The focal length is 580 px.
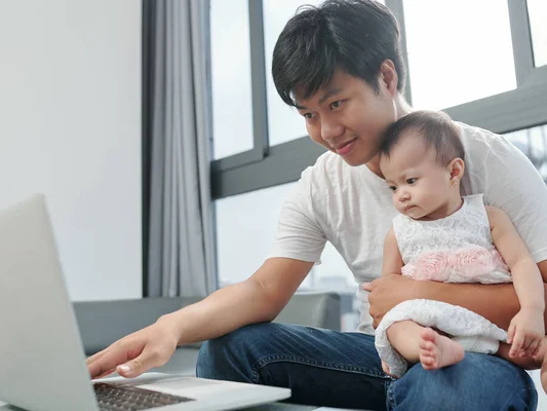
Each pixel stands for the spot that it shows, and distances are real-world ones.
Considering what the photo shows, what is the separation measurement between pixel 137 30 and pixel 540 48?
6.98ft

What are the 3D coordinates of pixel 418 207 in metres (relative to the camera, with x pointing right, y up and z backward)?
(0.27, 0.00, -1.10)

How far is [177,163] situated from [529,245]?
7.35 feet

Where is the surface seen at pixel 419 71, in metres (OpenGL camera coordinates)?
(0.56, 0.51, -2.21)

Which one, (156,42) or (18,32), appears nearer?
(18,32)

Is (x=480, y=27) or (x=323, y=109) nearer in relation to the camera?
(x=323, y=109)

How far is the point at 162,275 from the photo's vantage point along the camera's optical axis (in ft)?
10.1

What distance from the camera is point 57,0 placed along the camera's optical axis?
9.29 feet

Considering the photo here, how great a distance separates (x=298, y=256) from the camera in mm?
1299

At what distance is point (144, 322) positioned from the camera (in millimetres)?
2490

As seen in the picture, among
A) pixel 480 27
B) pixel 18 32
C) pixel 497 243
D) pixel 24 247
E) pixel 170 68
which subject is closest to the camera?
pixel 24 247

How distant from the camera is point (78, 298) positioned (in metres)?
2.76

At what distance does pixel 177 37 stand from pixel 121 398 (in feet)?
8.68

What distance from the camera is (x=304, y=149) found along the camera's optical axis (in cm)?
248

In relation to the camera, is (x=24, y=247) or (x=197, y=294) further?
(x=197, y=294)

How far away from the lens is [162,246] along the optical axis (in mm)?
3126

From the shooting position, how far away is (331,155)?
54.6 inches

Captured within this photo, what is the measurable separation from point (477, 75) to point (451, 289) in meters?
1.25

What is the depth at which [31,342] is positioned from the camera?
70cm

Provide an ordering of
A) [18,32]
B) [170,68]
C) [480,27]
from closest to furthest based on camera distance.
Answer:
[480,27]
[18,32]
[170,68]

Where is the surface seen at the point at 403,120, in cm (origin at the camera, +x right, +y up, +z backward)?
(26, 17, -116)

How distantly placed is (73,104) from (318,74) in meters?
2.02

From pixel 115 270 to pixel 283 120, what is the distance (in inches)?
44.8
